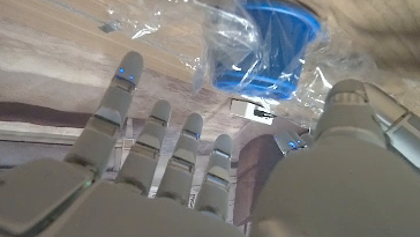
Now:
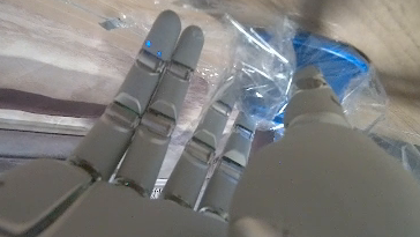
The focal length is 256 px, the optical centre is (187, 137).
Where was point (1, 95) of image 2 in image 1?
[9, 108]
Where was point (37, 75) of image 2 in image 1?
[43, 89]
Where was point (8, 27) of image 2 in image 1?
[16, 44]
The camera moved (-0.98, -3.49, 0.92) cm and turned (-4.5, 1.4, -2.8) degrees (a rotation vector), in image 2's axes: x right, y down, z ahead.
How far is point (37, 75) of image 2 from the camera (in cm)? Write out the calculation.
Match in image 1: (43, 89)
Lens distortion: small, but non-square pixels can throw off triangulation
Depth by eye ≈ 50.2 cm
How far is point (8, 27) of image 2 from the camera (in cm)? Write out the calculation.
Match in image 1: (16, 44)
Lens distortion: small, but non-square pixels can throw off triangulation
Depth by eye ≈ 46.1 cm
